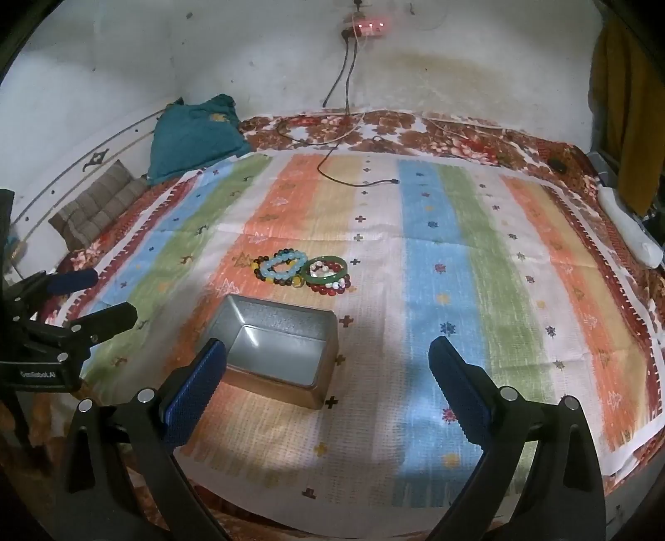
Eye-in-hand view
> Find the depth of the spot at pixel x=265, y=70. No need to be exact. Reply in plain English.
It's roughly 0.85 metres from the lens.
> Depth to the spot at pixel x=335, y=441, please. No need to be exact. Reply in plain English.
Approximately 0.22 metres.
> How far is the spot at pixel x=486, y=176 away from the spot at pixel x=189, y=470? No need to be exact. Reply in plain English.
About 0.91 metres apart.
